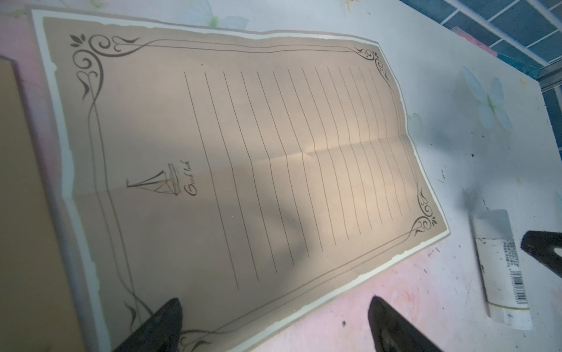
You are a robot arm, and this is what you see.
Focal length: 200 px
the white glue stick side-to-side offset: right by 8.2 in
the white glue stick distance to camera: 7.3 in
